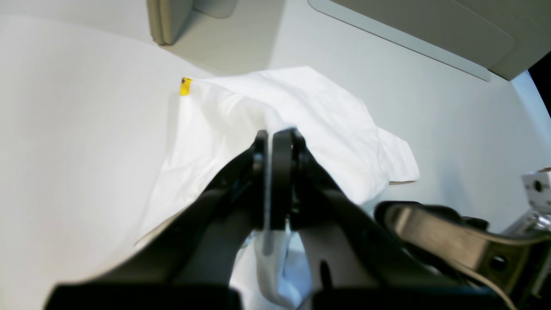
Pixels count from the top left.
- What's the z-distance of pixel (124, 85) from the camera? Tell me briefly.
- The camera is 29.3 cm from pixel (124, 85).
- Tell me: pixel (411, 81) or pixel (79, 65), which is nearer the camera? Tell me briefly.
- Pixel (79, 65) is in front.
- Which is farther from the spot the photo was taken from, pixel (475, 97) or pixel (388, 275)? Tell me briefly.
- It would be pixel (475, 97).
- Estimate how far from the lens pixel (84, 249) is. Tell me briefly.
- I'd say 21.3 cm.
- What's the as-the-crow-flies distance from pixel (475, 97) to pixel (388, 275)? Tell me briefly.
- That's roughly 64.1 cm.
